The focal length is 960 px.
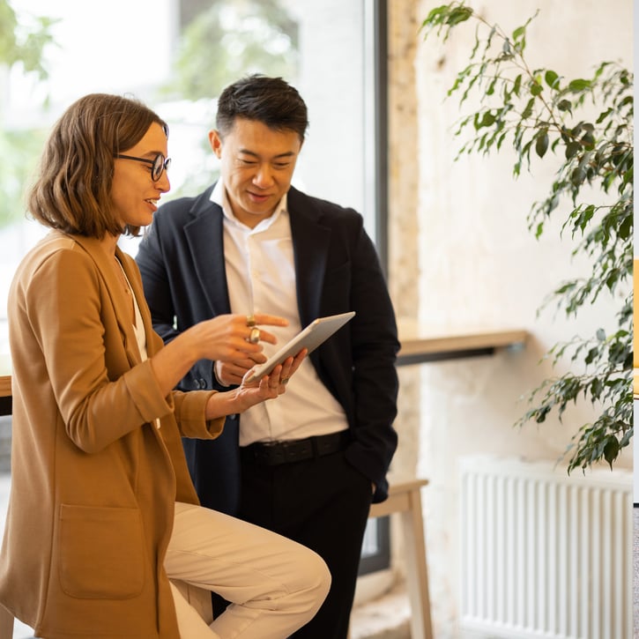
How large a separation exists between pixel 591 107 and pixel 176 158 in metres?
1.36

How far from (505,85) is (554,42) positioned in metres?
0.79

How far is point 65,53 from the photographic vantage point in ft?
9.68

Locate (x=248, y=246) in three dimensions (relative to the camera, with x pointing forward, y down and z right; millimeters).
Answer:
(2240, -170, -166)

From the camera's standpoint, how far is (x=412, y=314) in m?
3.84

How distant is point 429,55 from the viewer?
363cm

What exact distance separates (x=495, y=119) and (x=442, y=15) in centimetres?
32

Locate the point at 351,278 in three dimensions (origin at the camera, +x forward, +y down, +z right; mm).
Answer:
(2314, -97, 76)

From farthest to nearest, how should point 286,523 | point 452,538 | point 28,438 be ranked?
1. point 452,538
2. point 286,523
3. point 28,438

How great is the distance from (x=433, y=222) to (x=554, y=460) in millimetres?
1003

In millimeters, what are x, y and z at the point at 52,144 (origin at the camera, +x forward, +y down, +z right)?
(1696, -307, -471)

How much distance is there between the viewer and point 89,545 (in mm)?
1623

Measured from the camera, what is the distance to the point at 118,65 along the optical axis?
3.08 meters

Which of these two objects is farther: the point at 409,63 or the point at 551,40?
the point at 409,63

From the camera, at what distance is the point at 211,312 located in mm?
2197

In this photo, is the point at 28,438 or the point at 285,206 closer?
the point at 28,438

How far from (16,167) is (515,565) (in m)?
2.09

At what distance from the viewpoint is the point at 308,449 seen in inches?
87.3

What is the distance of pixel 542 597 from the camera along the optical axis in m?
3.24

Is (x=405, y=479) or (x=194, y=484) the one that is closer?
(x=194, y=484)

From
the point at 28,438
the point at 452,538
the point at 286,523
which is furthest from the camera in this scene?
the point at 452,538

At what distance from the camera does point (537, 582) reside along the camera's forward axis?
10.7 ft

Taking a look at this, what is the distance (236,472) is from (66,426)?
2.17 ft
